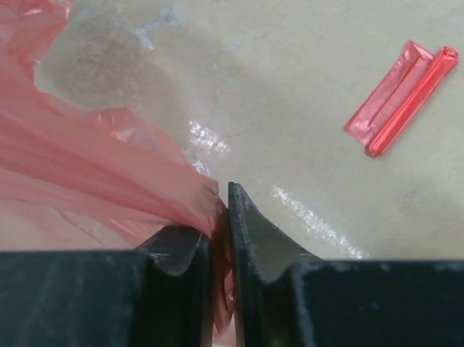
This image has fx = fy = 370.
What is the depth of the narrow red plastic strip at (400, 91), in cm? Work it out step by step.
Real size ≈ 11.2 cm
Opposite edges: (360, 142), (431, 54)
Size in the image = sqrt((431 - 360)^2 + (142 - 54)^2) = 113 px
Distance from the camera = focal length * real size / size in the image = 370 * 11.2 / 113 = 36.7 cm
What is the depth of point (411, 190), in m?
0.330
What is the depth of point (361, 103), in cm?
35.3
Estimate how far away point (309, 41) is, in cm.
37.3
